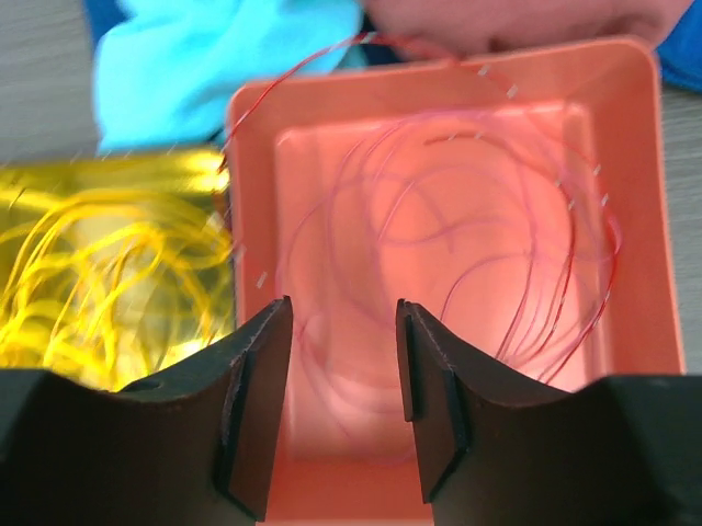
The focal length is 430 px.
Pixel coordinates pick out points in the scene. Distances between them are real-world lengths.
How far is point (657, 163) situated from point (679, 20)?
0.208ft

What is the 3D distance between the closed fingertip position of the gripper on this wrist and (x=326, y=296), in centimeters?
9.6

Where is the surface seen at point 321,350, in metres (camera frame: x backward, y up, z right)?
(-0.244, -0.050, -0.017)

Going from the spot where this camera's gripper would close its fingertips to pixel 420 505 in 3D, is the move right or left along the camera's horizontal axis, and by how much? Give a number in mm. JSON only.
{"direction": "right", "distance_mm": 32}

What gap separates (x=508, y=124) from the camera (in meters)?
0.234

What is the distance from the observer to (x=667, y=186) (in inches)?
8.86

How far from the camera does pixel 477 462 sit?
6.4 centimetres

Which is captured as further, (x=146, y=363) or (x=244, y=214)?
(x=146, y=363)

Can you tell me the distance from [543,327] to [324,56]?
0.176 meters

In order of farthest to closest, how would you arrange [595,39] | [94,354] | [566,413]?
[94,354] > [595,39] > [566,413]

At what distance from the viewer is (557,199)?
9.05 inches

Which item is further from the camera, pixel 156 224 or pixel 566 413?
pixel 156 224

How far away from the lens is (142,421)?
47mm

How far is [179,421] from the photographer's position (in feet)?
0.184

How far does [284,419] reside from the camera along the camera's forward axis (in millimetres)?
243

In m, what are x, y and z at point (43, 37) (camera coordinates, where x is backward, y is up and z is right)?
(-0.277, 0.146, -0.202)

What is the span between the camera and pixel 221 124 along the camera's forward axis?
20.5cm

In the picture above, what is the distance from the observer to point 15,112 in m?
0.278

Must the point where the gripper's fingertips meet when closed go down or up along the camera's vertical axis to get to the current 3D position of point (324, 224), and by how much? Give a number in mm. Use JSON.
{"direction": "up", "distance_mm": 40}

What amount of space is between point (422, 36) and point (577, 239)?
0.429 ft

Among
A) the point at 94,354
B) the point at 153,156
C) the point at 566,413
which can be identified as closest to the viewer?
the point at 566,413

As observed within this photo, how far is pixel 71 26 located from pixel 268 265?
0.212 meters

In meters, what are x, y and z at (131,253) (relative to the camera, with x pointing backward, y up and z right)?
(-0.256, 0.005, -0.133)

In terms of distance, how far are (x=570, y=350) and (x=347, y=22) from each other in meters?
0.200

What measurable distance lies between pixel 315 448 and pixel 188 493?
0.622 ft

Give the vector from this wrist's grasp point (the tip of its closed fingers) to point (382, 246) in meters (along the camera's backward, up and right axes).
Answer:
(-0.093, 0.027, 0.019)

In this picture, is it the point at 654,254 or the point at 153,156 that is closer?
the point at 654,254
